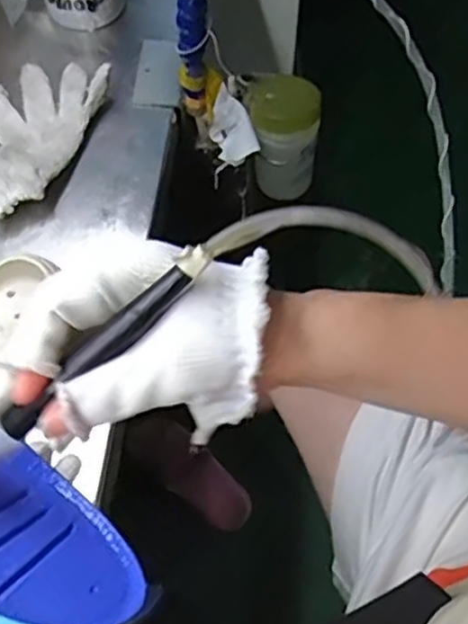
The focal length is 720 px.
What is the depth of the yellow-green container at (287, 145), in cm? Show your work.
Endpoints: (282, 74), (282, 201)
Real size ~ 14.2 cm
Size in the image = 201 - 74 = 127 px
Distance from the camera = focal length * real size / size in the image = 720 * 14.2 / 127 = 80.5 cm
